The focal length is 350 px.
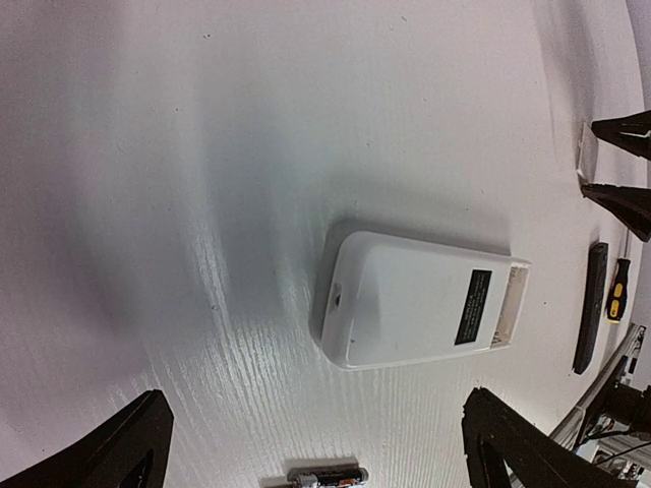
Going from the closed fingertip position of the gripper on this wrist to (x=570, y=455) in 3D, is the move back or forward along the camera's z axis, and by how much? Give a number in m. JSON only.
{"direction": "back", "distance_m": 0.042}

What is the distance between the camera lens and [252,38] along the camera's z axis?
0.350 feet

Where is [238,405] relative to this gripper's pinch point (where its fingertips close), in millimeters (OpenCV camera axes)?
(-30, 14, 32)

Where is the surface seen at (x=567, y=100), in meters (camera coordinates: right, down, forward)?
(0.203, -0.111, 0.213)

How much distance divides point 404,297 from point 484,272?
52mm

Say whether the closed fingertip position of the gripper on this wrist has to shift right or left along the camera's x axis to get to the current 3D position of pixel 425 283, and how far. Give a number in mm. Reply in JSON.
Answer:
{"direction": "right", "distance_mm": 45}

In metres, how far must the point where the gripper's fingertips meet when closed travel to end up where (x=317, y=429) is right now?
0.06

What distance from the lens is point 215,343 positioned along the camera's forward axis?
117 mm

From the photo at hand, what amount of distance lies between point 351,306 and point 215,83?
9.0 centimetres

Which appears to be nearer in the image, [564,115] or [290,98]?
[290,98]

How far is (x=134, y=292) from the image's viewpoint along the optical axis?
10.2cm

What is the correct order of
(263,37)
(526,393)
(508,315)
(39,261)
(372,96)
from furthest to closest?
(526,393) → (508,315) → (372,96) → (263,37) → (39,261)

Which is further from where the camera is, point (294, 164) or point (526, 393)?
point (526, 393)

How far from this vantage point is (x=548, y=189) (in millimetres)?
208

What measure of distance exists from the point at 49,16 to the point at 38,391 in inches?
5.09

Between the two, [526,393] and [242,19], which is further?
[526,393]

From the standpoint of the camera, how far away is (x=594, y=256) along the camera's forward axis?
0.861 feet

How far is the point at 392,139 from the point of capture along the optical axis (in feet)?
0.46

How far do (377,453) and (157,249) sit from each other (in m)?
0.16

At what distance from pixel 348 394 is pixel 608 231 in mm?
357

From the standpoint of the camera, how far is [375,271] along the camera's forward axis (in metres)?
0.12

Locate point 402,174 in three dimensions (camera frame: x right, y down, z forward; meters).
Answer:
(0.037, -0.027, 0.143)

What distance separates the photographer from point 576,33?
22.0cm

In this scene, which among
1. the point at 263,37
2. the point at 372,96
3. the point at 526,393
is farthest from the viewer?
the point at 526,393

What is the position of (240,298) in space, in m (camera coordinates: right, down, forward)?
(-0.026, 0.021, 0.119)

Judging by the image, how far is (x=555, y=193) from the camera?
0.701 feet

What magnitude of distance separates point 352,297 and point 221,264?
4.7cm
